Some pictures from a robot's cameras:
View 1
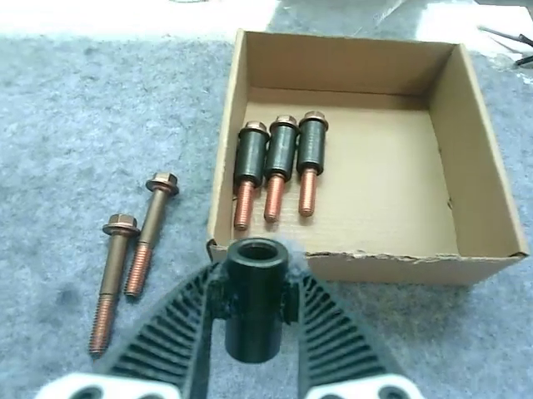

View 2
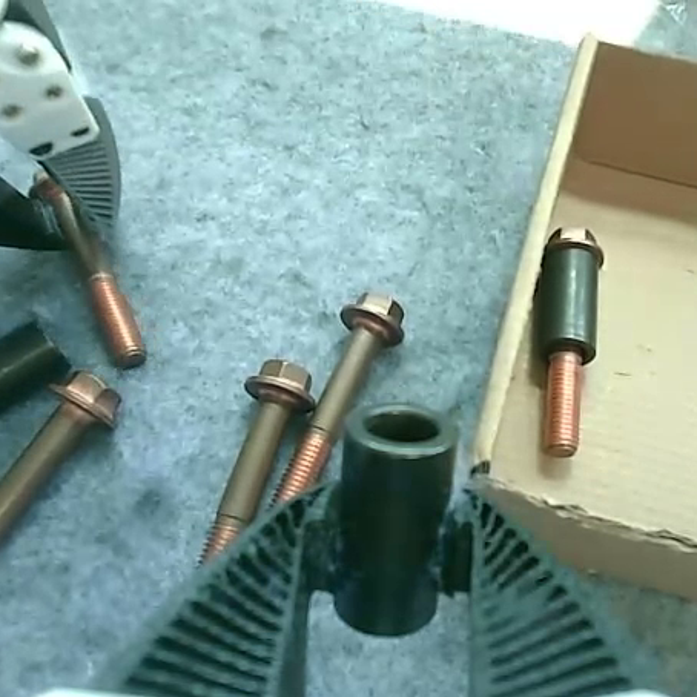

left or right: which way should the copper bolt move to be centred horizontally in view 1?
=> right
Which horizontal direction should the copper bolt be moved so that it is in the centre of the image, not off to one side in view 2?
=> right
